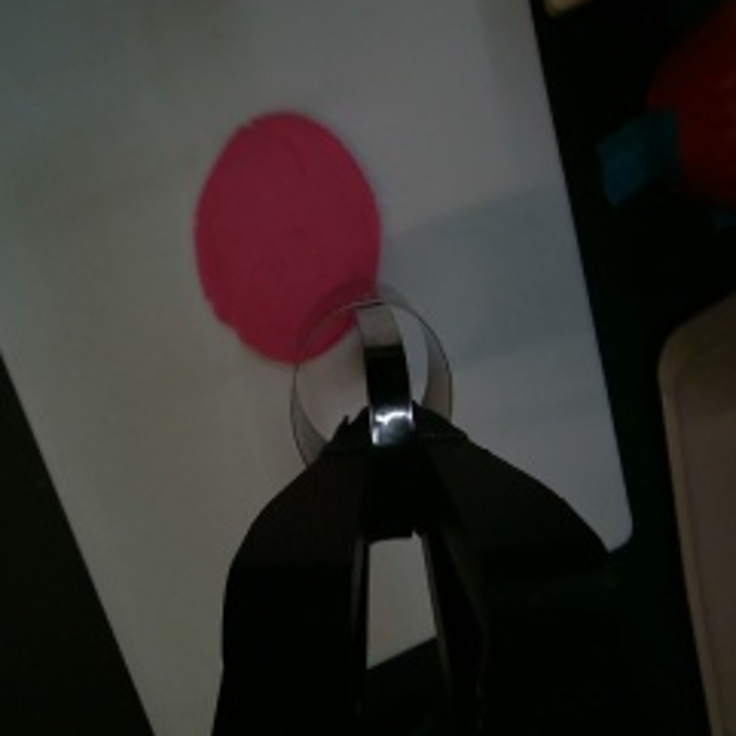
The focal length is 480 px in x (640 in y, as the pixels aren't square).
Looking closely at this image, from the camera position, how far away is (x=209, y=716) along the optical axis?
0.255m

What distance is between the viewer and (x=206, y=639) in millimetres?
249

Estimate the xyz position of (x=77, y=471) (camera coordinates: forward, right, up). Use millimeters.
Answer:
(229, -141, -38)

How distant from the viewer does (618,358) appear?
0.825ft

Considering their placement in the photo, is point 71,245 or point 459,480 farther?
point 71,245

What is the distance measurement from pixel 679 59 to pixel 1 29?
0.977 ft

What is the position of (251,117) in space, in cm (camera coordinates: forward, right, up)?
(21.5, -5.2, 8.4)

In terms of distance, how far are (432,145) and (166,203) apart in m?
0.124

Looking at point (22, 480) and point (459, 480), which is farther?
point (22, 480)

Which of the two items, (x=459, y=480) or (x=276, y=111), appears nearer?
(x=459, y=480)

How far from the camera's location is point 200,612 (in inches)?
9.69

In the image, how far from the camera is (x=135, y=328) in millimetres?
222

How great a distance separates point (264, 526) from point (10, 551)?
0.725 ft

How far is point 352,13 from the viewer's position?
0.213 meters

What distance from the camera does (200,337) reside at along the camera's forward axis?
226mm

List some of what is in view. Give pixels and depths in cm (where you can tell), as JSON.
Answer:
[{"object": "flat pink dough disc", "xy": [291, 239], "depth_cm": 22.4}, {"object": "round metal cutter", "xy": [377, 355]}, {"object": "white cutting board", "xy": [462, 172], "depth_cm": 22.9}]

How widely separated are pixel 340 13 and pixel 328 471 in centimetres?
17.5

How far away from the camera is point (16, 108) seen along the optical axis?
203mm
